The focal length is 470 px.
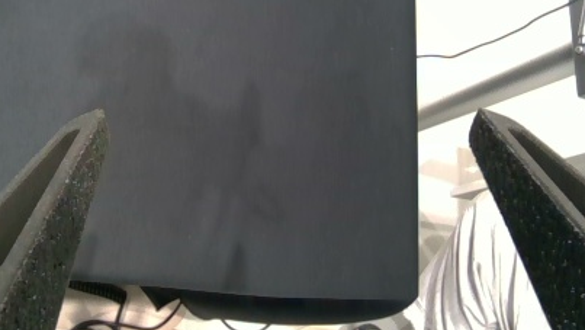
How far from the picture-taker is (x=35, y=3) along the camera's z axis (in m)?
0.302

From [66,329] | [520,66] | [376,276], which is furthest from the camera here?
[66,329]

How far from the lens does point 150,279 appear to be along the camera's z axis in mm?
309

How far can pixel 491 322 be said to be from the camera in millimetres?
851

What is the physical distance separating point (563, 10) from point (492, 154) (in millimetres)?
771

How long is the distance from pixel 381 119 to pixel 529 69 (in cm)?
52.7

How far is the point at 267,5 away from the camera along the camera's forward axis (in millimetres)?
380

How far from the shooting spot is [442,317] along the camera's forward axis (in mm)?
916

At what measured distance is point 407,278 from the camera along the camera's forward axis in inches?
15.35

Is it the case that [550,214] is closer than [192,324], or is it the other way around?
[550,214]

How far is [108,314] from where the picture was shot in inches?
37.17

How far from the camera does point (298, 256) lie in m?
0.356

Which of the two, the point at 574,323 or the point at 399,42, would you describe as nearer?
the point at 574,323

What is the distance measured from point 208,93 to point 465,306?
70.8 cm

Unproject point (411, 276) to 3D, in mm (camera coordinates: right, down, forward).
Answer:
(94, 89, 392)

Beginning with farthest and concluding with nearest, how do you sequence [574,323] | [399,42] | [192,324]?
1. [192,324]
2. [399,42]
3. [574,323]

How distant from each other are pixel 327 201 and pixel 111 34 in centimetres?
20.4

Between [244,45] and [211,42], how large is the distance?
27mm

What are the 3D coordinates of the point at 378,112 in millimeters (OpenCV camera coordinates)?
(71, -45, 406)

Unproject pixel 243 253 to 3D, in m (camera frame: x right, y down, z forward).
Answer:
(-0.036, 0.063, 0.339)

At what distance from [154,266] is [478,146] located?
0.244 meters

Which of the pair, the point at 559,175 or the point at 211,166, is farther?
the point at 211,166

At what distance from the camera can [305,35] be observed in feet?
1.281
